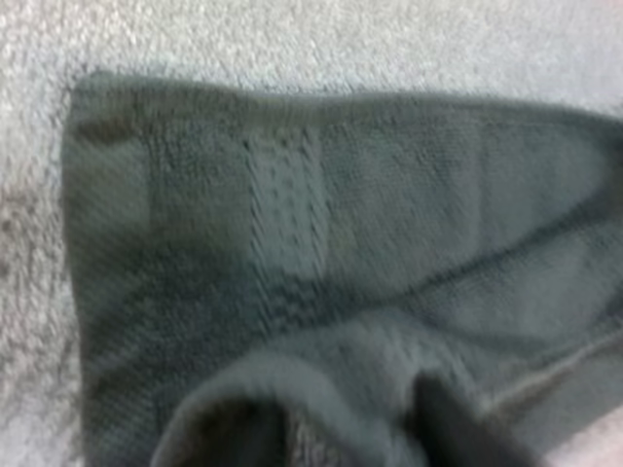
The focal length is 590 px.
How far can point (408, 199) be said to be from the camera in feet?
0.470

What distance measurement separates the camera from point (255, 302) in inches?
4.73

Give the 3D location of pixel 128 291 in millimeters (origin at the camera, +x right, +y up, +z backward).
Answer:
(-34, -8, -105)

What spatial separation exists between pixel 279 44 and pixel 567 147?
3.65 inches

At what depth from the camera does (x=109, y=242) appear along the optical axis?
0.333 feet

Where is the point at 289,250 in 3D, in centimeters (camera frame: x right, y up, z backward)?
(-0.7, -0.1, -12.3)

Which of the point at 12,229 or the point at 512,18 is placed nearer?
the point at 12,229

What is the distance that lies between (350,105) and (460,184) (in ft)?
0.130

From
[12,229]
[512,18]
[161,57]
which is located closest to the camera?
[12,229]

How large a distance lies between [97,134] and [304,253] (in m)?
0.047

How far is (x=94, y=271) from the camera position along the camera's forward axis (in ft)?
0.332

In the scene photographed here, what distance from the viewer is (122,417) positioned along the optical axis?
4.17 inches

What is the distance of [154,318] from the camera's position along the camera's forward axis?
10.7cm

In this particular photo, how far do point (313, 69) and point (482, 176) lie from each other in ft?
0.193

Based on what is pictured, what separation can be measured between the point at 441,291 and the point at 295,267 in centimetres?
4.8

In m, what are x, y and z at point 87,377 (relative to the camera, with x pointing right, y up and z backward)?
(-0.041, -0.023, -0.103)

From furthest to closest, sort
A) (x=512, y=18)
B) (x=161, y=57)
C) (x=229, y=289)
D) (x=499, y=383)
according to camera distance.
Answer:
(x=512, y=18) → (x=499, y=383) → (x=161, y=57) → (x=229, y=289)

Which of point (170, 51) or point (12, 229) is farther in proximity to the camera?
point (170, 51)

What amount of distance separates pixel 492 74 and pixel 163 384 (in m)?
0.178

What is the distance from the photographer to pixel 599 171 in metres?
0.196

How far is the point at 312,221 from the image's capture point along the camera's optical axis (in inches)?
4.93

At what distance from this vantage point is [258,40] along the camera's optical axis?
16.3 centimetres

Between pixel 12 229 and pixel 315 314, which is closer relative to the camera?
pixel 12 229
